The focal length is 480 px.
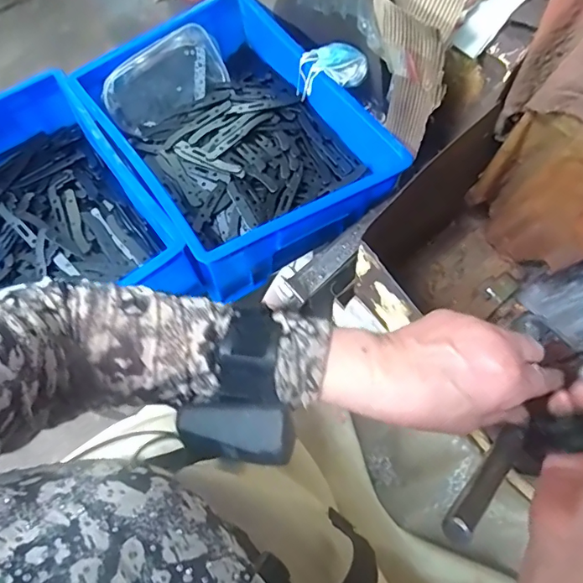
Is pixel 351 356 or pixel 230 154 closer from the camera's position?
pixel 351 356

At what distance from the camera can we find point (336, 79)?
0.660 metres

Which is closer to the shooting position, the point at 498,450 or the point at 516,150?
the point at 498,450

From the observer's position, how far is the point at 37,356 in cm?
25.7

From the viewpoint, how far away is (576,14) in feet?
1.521

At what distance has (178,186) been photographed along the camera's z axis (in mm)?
692

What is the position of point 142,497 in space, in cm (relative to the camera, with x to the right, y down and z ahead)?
(-6.6, 9.0, 21.4)

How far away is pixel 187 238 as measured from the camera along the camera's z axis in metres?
0.566

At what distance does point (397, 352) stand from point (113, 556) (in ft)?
0.609

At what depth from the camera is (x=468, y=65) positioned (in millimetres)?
553

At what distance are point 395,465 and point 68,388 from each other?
1.307ft

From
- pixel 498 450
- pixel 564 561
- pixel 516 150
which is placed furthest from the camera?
pixel 516 150

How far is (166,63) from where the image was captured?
73.8 centimetres

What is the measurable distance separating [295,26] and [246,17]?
0.098 m

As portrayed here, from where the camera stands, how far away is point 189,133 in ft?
2.366

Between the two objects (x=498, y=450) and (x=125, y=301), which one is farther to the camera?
(x=498, y=450)

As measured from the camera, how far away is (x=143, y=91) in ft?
2.432

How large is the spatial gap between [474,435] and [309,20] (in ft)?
1.961

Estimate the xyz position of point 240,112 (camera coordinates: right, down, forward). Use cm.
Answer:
(-7.9, -27.7, 73.2)

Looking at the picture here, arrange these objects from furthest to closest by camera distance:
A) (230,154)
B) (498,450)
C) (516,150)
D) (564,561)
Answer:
(230,154), (516,150), (498,450), (564,561)

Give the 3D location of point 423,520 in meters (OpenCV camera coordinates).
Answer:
(0.140, 0.243, 0.531)

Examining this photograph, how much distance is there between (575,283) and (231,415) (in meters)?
0.440

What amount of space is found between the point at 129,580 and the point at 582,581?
23.3cm
